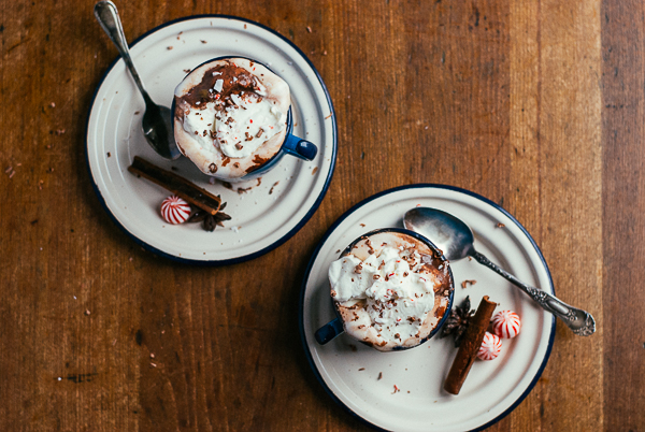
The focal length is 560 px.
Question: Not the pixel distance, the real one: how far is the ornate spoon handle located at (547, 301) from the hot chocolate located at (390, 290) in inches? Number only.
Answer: 5.2

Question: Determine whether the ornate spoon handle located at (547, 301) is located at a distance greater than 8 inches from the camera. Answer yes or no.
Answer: yes

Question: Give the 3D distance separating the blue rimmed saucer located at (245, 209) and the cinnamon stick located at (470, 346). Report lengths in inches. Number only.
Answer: 7.8

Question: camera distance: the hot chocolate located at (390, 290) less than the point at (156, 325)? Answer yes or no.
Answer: yes

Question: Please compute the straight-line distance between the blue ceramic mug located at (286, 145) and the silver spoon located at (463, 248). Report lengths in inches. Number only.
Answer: 6.1

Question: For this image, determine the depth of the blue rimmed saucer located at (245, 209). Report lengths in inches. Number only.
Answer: 17.0

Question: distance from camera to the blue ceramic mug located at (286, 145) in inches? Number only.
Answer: 15.3

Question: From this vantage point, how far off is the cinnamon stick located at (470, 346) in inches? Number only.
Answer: 16.3

